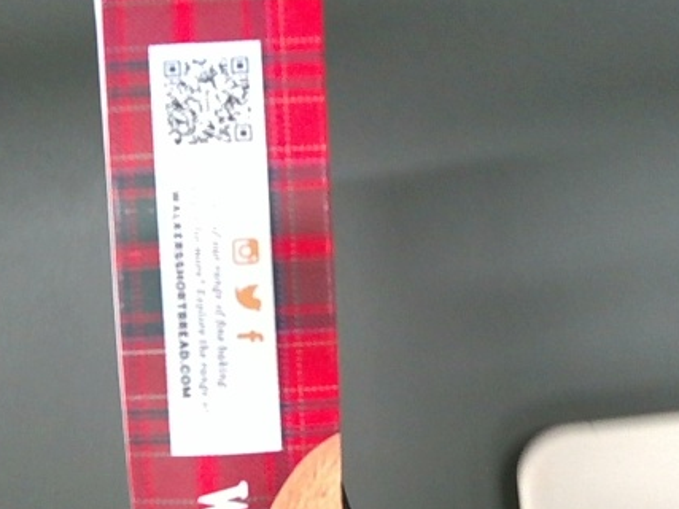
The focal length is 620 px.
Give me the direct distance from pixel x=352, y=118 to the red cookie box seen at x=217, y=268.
about 274 millimetres
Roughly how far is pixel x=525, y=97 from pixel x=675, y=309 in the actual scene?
about 149 millimetres
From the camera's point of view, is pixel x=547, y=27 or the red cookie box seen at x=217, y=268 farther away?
pixel x=547, y=27
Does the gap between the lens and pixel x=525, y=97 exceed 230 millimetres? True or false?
true
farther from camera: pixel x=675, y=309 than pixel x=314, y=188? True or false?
true
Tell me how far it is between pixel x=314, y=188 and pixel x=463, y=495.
about 318 millimetres
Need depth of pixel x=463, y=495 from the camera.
about 369 millimetres
